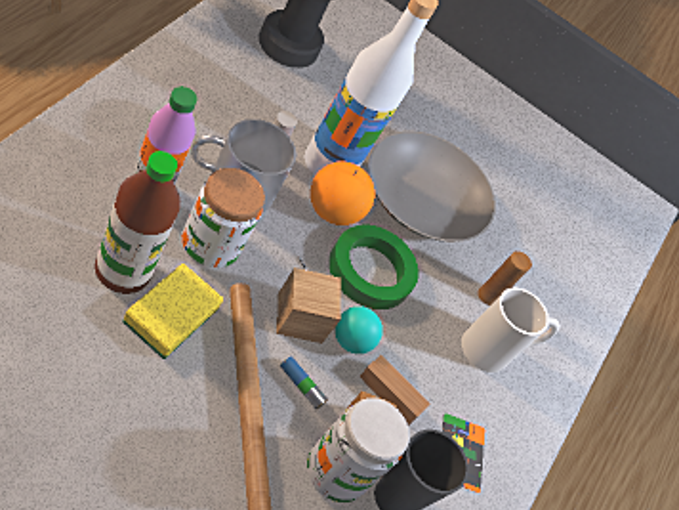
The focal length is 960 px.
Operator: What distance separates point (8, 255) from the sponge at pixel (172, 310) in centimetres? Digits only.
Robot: 19.8
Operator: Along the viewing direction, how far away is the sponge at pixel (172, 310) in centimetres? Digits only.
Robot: 107.7
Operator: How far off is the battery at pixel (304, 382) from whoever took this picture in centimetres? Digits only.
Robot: 110.1
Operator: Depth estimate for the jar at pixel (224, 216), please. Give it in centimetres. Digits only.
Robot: 108.2
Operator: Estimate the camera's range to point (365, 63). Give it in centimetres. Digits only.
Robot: 117.5
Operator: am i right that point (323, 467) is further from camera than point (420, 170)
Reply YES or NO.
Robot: NO
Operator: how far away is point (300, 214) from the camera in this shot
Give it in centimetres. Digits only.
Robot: 126.4
